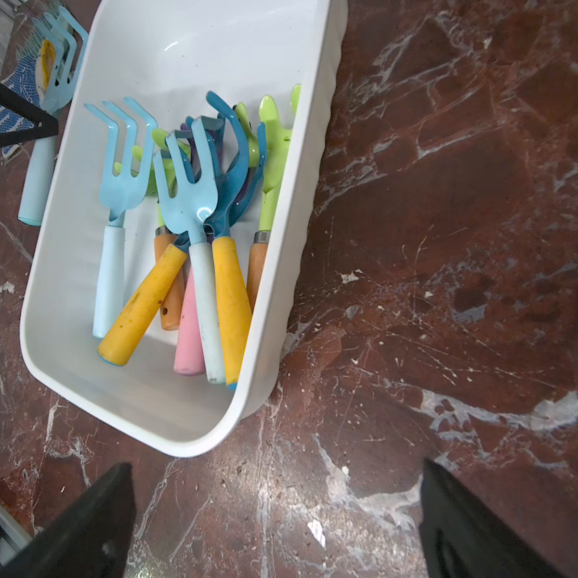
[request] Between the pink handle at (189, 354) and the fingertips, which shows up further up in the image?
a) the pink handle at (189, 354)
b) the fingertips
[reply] a) the pink handle at (189, 354)
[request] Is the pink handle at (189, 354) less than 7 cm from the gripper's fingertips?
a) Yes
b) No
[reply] b) No
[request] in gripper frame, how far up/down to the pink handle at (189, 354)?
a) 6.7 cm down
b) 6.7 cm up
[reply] a) 6.7 cm down
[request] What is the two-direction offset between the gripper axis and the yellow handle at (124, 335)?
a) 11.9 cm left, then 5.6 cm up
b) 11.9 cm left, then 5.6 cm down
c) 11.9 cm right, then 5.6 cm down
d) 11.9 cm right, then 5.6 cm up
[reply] b) 11.9 cm left, then 5.6 cm down
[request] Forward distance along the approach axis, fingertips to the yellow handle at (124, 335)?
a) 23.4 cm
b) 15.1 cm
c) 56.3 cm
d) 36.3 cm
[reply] b) 15.1 cm
